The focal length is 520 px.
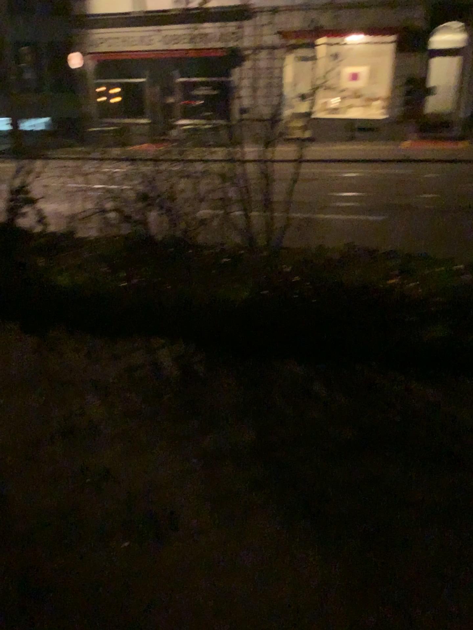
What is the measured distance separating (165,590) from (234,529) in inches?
14.0

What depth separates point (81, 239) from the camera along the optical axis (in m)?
4.44

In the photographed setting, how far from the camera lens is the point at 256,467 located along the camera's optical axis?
2326mm

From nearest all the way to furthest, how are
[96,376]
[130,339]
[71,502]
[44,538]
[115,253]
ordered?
[44,538], [71,502], [96,376], [130,339], [115,253]

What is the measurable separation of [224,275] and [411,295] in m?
1.42

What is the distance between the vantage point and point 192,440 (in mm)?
2531

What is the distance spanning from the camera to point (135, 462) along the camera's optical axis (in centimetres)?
238

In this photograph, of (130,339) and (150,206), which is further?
(150,206)

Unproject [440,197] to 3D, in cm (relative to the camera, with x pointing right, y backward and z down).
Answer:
(141, -357, -76)

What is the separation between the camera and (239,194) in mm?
4035

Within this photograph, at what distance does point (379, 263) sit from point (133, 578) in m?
2.97

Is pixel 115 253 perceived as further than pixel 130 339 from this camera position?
Yes

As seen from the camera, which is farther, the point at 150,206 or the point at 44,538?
the point at 150,206

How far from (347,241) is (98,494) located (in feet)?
9.27

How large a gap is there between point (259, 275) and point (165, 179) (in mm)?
1049

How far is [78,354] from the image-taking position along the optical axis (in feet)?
11.5

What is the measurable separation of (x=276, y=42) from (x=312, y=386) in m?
2.42

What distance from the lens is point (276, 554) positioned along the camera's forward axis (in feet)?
6.11

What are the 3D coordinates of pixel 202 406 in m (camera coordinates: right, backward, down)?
(-0.18, -2.83, 0.53)

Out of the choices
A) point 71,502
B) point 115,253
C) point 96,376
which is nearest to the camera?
point 71,502

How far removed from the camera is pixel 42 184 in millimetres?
4168

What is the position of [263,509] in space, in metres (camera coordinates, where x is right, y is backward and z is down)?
(0.11, -2.07, 0.80)

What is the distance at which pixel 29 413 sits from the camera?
2781 mm
